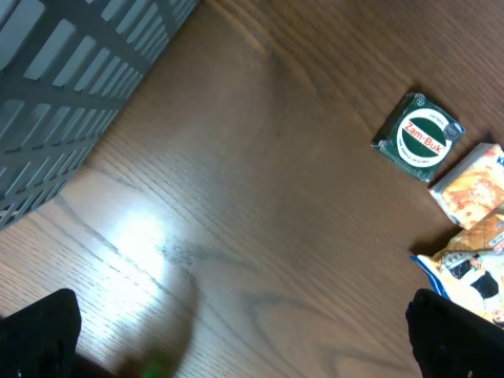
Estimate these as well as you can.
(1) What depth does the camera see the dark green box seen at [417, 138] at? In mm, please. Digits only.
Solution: 327
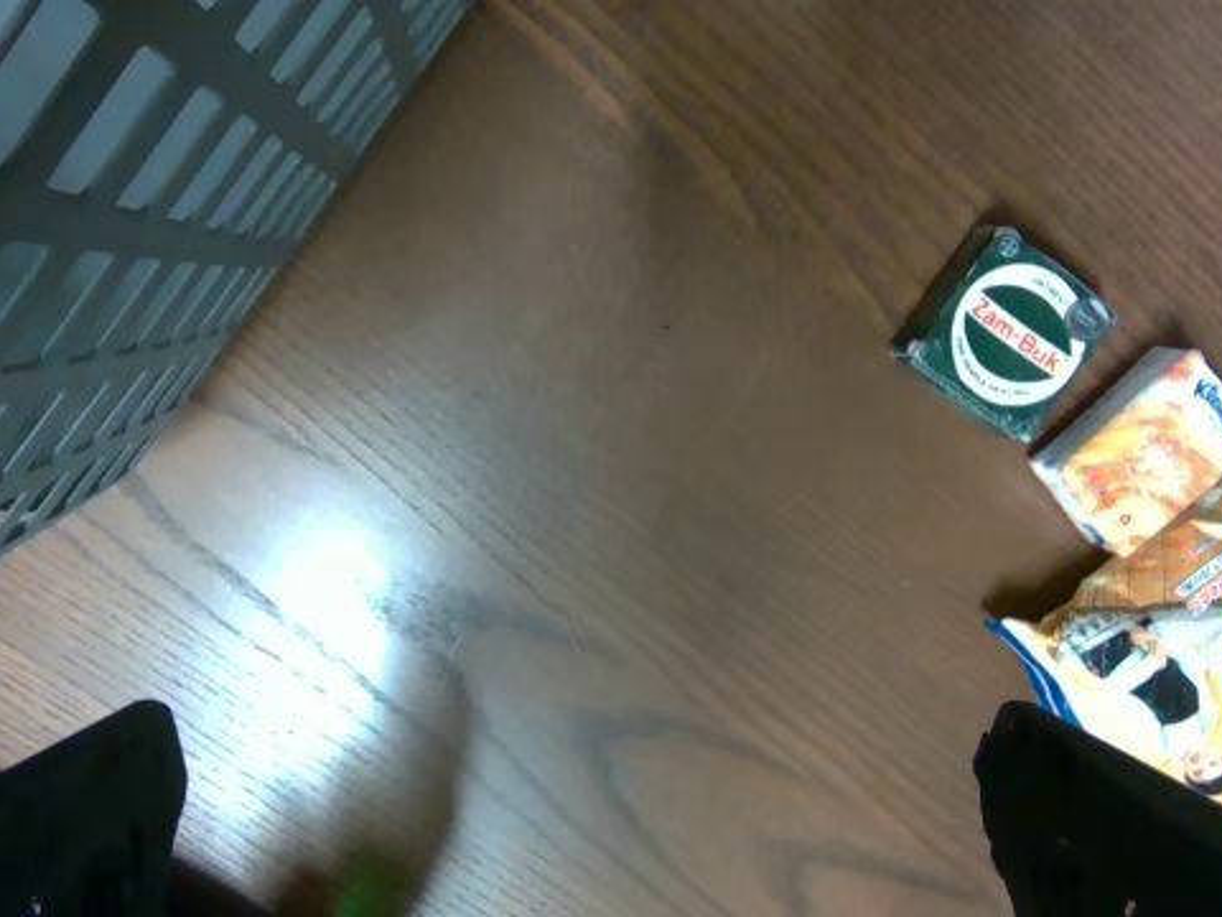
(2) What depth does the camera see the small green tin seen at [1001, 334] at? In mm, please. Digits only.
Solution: 325
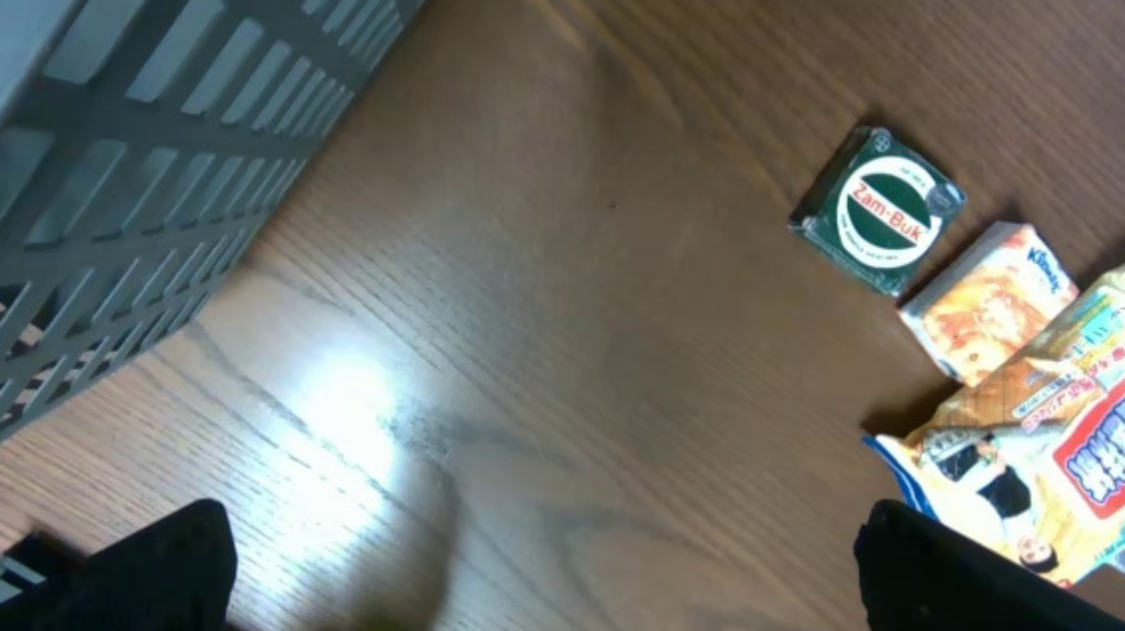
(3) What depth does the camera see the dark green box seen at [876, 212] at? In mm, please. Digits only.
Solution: 327
